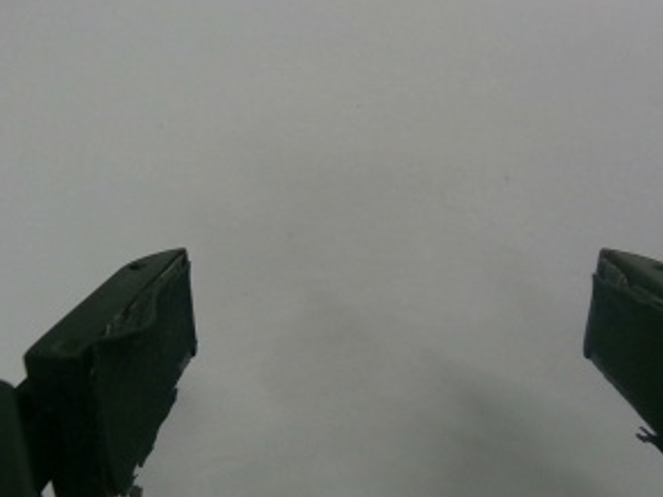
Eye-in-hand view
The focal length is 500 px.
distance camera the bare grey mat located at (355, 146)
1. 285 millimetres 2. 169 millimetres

2.

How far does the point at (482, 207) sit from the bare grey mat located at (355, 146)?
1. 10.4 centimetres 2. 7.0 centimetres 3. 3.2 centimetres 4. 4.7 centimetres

4.

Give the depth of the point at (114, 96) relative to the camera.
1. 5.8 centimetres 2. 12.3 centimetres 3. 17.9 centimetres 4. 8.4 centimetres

3.

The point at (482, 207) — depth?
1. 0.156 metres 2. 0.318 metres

1.

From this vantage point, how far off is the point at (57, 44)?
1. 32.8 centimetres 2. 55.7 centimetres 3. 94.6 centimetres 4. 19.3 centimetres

4.

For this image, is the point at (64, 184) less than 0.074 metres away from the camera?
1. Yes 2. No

2.

